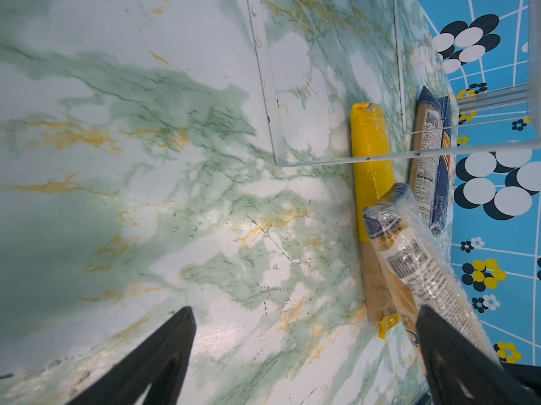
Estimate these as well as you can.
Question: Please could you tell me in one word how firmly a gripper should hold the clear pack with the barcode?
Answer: Gently

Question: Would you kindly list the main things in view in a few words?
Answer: Long packs, clear panel, marbled surface, patterned blue background

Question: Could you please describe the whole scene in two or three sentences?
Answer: Several long packs, one of them yellow and others with navy ends, lie on a pale surface with green and gold marbling. A clear panel or stand with a pale edge is above part of the surface, and a bright blue background with flower-like patterns is on the right. Two dark gripper fingers show at the bottom.

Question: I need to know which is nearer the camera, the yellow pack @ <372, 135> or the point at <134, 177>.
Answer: The closer one is the point at <134, 177>.

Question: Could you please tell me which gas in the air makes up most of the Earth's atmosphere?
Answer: Nitrogen, at about 78 percent

